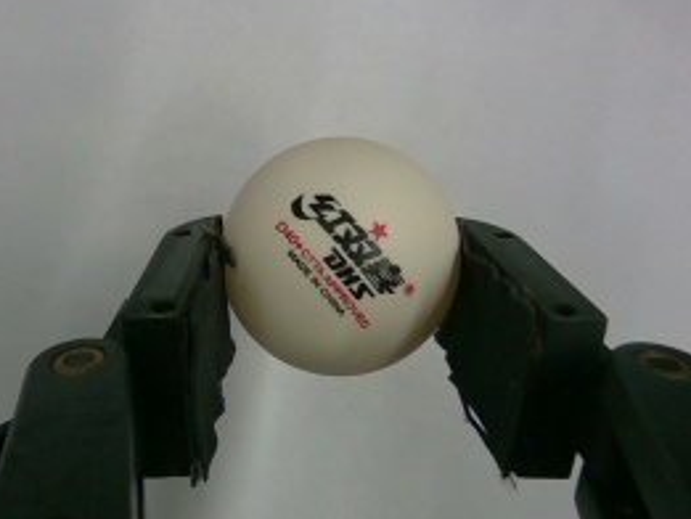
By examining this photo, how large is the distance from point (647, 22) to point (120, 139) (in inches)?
7.17

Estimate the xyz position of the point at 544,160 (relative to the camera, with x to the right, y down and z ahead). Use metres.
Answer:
(0.065, -0.033, 0.197)

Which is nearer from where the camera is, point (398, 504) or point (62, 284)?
point (62, 284)

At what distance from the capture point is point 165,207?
167 mm

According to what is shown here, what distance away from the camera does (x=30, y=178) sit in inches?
6.21

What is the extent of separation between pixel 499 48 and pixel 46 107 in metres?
0.145

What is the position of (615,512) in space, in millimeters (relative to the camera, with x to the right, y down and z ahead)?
(31, 29, 70)

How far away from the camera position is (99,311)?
161mm

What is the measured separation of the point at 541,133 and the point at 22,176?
164 mm

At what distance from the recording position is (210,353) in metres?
0.085

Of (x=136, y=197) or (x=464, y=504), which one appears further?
(x=464, y=504)

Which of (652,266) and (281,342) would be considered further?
(652,266)

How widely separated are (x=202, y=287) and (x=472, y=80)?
0.140 meters

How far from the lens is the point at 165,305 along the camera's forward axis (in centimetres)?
7.4

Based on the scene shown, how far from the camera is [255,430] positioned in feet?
0.563

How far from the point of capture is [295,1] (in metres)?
0.178

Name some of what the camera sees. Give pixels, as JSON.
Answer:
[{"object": "white ping-pong ball", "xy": [340, 271]}]

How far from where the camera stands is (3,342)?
155 mm
